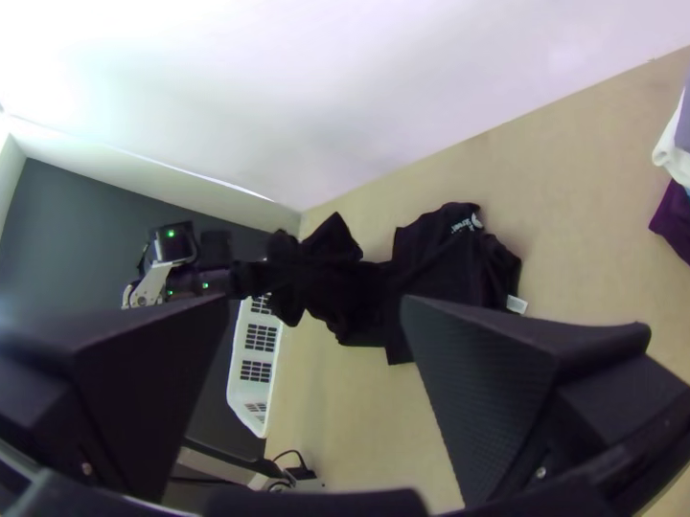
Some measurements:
<question>how far is the point at x=41, y=172 from the point at x=89, y=188 in real life
(in millimetres)</question>
<answer>That's roughly 319 millimetres.</answer>
<question>Would the point at x=334, y=457 be more than 300 millimetres from the camera in this shot? Yes or no?</question>
<answer>yes</answer>
<question>which one is more distant the point at x=565, y=34 or the point at x=89, y=188</question>
<answer>The point at x=89, y=188 lies farther out.</answer>
<question>How far into the scene is the point at x=477, y=20, counting from the camera? (in millimetres)</question>
<answer>The camera is 366 millimetres from the point at x=477, y=20.</answer>
<question>Tell me which of the point at x=296, y=232 and the point at x=264, y=429 sits nearer to the lens.</question>
<answer>The point at x=264, y=429 is nearer.</answer>
<question>What's the distance from my viewpoint to the point at x=41, y=172? (in millimetres)</question>
<answer>Around 1120 millimetres.</answer>
<question>dist the point at x=565, y=34 to the point at x=296, y=232? (in millimetres)</question>
<answer>roughly 1543 millimetres</answer>
<question>How far is the point at x=477, y=20 from the point at x=264, y=429? (in millimetres)</question>
<answer>Just about 1044 millimetres.</answer>
